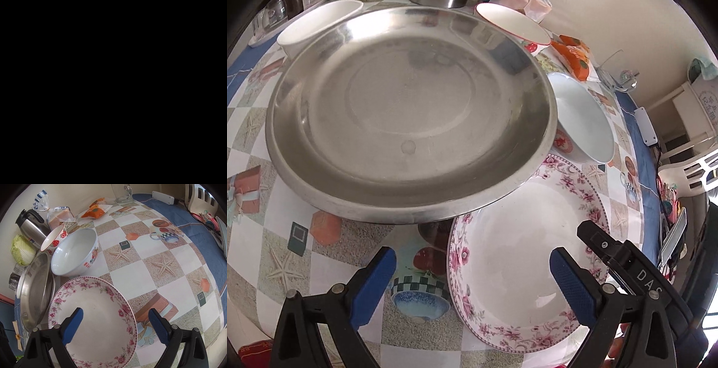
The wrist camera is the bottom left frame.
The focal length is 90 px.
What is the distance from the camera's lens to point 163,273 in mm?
136

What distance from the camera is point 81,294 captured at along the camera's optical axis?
15.6 cm

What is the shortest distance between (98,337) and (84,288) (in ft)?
0.302

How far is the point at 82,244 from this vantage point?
17.9 centimetres

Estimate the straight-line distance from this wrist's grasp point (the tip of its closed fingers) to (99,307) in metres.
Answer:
0.030

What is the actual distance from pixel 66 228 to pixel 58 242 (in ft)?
0.562

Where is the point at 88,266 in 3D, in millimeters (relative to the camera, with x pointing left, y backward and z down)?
(45, -141, -30)

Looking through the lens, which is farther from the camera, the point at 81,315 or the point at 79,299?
the point at 79,299

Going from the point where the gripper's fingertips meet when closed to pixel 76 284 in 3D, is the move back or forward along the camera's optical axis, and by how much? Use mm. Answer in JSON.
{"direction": "forward", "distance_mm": 21}

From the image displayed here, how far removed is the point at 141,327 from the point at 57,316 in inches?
6.64

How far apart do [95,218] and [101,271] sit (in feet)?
0.807

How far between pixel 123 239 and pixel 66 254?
0.464 feet

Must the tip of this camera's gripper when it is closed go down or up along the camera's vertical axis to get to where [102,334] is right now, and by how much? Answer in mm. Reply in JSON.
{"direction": "down", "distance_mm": 48}

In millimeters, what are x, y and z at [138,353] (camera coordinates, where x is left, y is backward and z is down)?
(-38, -105, 113)

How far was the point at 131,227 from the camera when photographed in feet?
0.631

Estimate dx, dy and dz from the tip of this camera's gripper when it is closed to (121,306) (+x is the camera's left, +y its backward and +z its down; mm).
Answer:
(-7, 8, -5)

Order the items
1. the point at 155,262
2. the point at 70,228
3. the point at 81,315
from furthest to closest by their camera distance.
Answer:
the point at 70,228
the point at 155,262
the point at 81,315

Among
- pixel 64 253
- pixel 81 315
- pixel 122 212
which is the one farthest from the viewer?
pixel 122 212

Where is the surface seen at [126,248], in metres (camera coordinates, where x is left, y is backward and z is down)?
(-0.024, -0.172, -0.074)

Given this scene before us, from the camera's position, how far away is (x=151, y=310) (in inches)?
3.71

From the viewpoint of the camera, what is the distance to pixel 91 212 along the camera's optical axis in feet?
0.745

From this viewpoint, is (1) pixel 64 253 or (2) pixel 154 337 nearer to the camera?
(2) pixel 154 337

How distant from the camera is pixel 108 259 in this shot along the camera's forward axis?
0.175 metres

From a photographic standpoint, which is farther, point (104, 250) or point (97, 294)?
point (104, 250)

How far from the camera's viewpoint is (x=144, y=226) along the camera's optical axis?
183 millimetres

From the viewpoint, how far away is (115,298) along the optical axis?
4.96 inches

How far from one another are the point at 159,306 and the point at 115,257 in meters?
0.124
